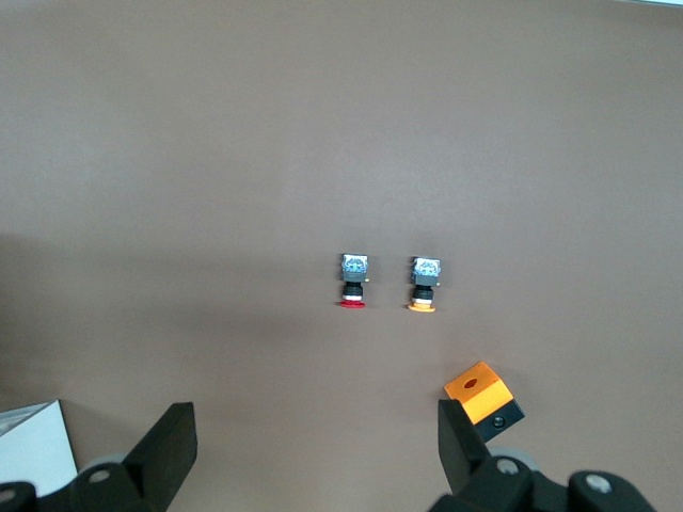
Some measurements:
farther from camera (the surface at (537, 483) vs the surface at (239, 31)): the surface at (239, 31)
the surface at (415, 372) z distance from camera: 24.6 inches
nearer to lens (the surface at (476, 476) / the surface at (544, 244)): the surface at (476, 476)
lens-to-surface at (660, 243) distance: 23.9 inches
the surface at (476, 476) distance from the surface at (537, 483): 0.6 inches
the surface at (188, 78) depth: 22.9 inches
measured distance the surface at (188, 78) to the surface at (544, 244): 22.4 inches
